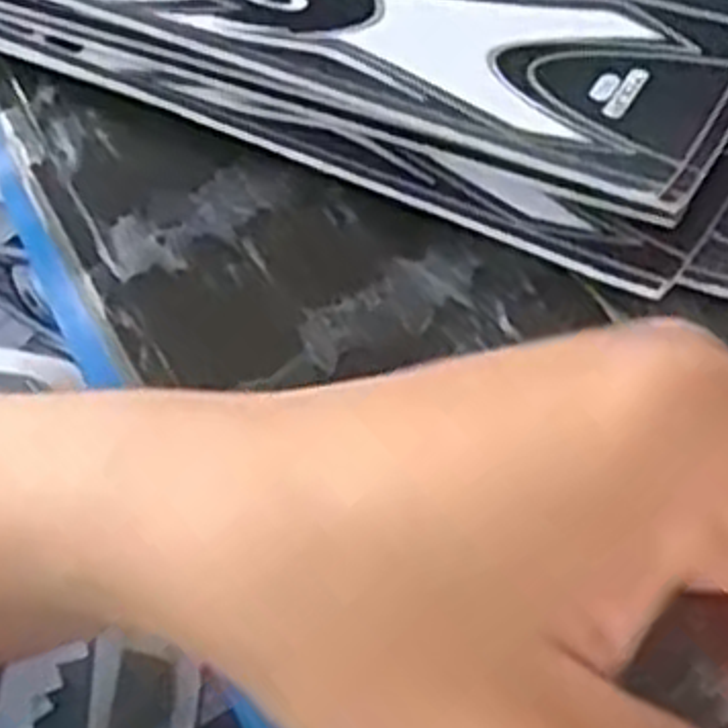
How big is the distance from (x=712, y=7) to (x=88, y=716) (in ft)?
2.027

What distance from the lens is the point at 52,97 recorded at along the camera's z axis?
0.382 metres

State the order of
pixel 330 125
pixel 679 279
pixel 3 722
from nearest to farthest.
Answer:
pixel 679 279 < pixel 330 125 < pixel 3 722

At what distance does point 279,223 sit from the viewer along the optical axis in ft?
1.125

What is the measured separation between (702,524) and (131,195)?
0.707 ft

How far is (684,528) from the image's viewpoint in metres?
0.172

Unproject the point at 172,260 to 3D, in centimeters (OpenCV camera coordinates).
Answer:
(-5.0, -2.7, 33.5)

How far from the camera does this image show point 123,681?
0.848 m

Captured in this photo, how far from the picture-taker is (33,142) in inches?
14.30

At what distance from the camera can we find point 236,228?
0.342 m

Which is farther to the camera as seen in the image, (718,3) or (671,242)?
(718,3)

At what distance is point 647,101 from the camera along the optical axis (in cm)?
34.6

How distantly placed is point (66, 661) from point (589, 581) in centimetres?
67.6

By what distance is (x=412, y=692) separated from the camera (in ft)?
0.603

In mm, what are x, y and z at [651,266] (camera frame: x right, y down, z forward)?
(70, -24, 326)

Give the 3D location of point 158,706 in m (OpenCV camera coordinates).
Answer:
(-0.139, 0.230, 0.865)

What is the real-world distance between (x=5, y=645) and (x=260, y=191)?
0.149m

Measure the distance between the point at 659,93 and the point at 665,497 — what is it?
0.202 metres

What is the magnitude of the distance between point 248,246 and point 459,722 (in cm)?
17.9

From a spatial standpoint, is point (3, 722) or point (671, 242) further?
point (3, 722)

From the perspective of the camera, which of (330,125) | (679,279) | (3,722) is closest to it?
(679,279)

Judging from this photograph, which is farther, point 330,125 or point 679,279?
point 330,125

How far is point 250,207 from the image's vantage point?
13.60 inches
